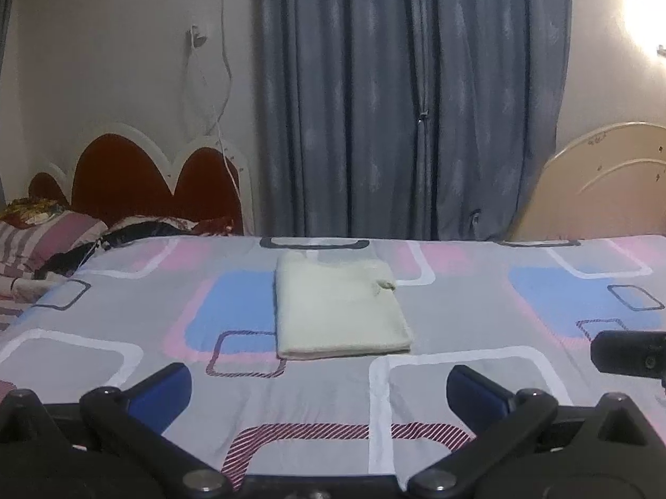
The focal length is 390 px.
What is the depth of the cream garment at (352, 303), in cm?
57.5
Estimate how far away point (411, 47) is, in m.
1.426
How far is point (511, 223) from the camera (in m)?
1.614
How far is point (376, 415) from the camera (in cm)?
40.2
